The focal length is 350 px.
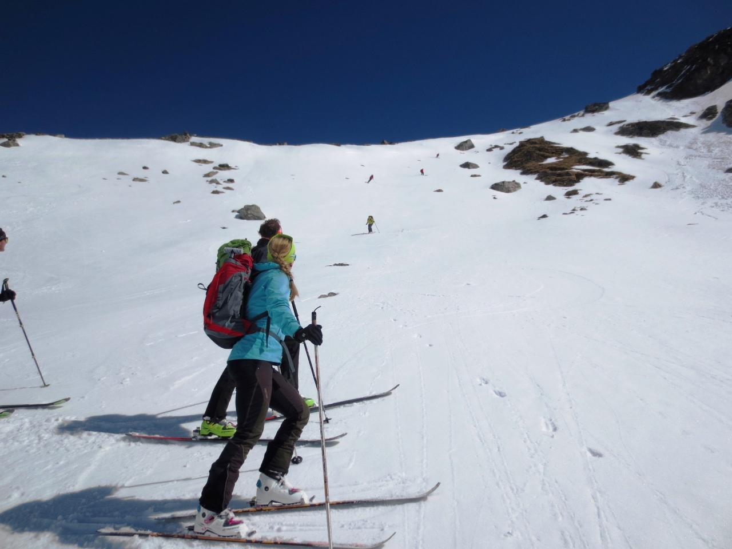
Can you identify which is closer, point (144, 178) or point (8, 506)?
point (8, 506)

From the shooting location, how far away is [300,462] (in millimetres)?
3521

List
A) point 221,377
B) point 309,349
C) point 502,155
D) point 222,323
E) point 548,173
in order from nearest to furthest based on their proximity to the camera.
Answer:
point 222,323, point 221,377, point 309,349, point 548,173, point 502,155

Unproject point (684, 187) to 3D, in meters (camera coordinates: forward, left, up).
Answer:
(23.27, -20.91, 5.73)

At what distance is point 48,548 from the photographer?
2.57m

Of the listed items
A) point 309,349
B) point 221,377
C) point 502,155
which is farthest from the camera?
point 502,155

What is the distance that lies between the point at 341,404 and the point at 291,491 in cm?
178

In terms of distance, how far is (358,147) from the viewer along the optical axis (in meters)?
48.7

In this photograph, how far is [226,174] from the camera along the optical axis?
34656mm

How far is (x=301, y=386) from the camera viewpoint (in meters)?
5.29

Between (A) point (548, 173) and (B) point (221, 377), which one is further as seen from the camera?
(A) point (548, 173)

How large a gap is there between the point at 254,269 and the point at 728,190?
28.1 metres

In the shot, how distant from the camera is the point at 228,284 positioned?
2.63 meters

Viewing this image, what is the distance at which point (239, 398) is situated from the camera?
2.59 m

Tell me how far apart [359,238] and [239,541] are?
18.3m

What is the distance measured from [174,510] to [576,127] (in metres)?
59.3

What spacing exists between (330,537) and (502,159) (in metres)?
43.9

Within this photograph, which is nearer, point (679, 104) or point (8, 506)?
point (8, 506)

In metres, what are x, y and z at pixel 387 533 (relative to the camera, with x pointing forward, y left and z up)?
(2.62, -0.16, -1.92)

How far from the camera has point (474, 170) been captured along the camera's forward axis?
3700 cm

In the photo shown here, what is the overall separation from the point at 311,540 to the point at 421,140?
60.2 meters

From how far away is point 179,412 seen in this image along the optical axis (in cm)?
468

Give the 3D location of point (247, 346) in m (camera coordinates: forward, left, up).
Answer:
(2.69, 0.90, -0.55)
